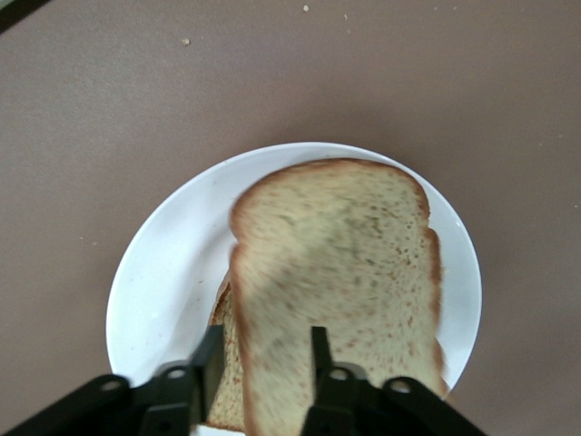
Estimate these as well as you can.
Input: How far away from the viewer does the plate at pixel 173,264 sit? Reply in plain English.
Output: Seen from the camera, the plate at pixel 173,264 lies at a depth of 7.8 in.
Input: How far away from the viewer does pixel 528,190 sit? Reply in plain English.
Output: Seen from the camera, pixel 528,190 lies at a depth of 9.6 in.
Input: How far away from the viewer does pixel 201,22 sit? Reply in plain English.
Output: Seen from the camera, pixel 201,22 lies at a depth of 7.4 in.
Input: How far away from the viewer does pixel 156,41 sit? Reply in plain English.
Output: Seen from the camera, pixel 156,41 lies at a depth of 7.3 in.
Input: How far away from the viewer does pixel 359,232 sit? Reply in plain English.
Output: Seen from the camera, pixel 359,232 lies at a depth of 6.7 in.
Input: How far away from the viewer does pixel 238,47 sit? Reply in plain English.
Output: Seen from the camera, pixel 238,47 lies at a depth of 7.6 in.
